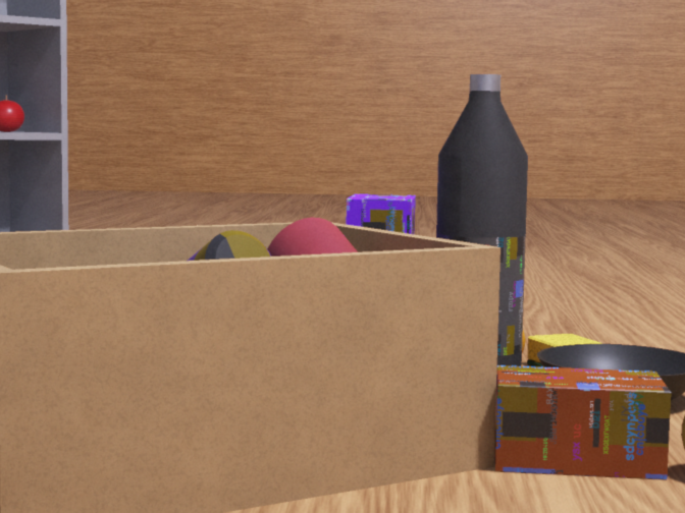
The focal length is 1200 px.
**Find the distance between the box at (x=582, y=422) and the camera.**
roughly 0.901 meters

**what depth is the point at (x=429, y=395) at**
roughly 0.887 meters

**What is the distance between the camera and the point at (x=393, y=458)?**
roughly 0.875 meters

**Estimate how far from the lens the point at (x=592, y=392) is.**
roughly 0.897 meters

**Find the depth of the point at (x=320, y=230).**
roughly 0.965 meters

**What's the camera's distance to the point at (x=593, y=442)?**
roughly 0.901 meters

**how far is the box at (x=582, y=422) from the point at (x=393, y=458) in real life**
roughly 0.146 meters

**How far from the camera would you say the point at (x=339, y=323) is?**
roughly 0.839 meters

